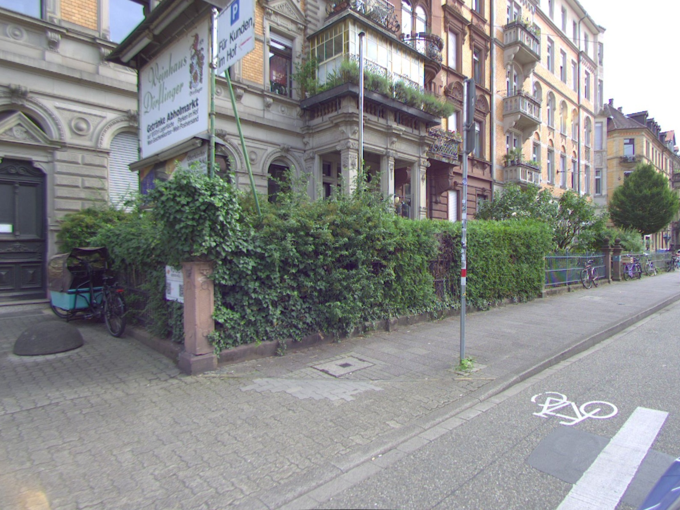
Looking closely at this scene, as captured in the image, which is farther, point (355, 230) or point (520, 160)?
point (520, 160)

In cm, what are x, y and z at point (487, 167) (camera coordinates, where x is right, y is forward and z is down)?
(787, 2228, -452)

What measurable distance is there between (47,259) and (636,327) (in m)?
11.3

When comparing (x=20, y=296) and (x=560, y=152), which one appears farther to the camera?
(x=560, y=152)

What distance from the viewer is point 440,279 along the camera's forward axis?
881 centimetres

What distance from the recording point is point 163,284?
18.8ft

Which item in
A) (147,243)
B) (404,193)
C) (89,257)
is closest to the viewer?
(147,243)

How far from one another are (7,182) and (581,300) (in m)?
13.9

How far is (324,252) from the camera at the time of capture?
20.7 ft

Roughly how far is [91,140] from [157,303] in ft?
18.9

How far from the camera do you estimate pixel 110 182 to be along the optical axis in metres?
10.1

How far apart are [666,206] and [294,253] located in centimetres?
4100

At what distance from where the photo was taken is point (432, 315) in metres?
8.30

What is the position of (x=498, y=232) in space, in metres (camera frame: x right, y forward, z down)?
(3.83, 10.05, -0.53)

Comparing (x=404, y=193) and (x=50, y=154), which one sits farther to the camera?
(x=404, y=193)

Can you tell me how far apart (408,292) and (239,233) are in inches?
144

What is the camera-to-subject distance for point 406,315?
772 cm

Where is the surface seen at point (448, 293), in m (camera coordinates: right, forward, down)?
(2.29, 8.86, 0.78)

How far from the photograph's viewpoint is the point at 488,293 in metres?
9.91

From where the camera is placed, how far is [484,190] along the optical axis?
22.0 metres

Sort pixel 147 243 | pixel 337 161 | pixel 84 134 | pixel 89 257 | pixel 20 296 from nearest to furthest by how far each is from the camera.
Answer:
pixel 147 243 < pixel 89 257 < pixel 20 296 < pixel 84 134 < pixel 337 161

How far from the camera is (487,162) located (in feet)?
72.3

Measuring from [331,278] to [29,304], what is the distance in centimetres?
669
